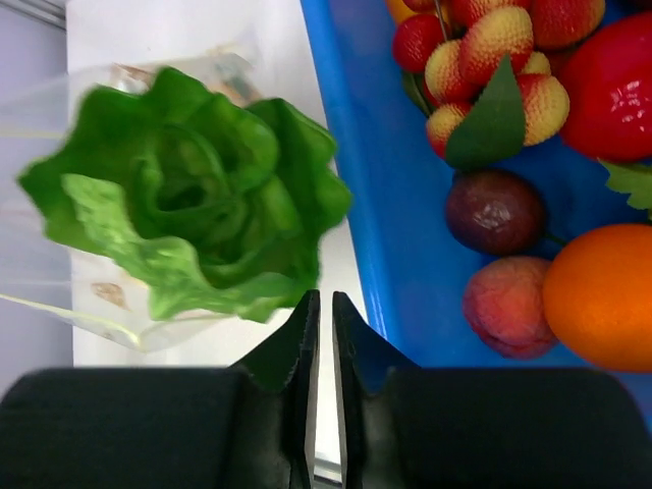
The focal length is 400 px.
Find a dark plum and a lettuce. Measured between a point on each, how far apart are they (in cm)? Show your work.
Dark plum: at (493, 210), depth: about 24.8 cm
Lettuce: at (194, 204), depth: about 17.6 cm
Difference across the image: about 16.2 cm
Depth difference = 24.8 - 17.6 = 7.2 cm
Straight-line distance = sqrt(difference across the image^2 + depth difference^2) = sqrt(16.2^2 + 7.2^2) = 17.7 cm
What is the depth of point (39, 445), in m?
0.030
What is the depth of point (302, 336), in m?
0.097
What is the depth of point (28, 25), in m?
0.719
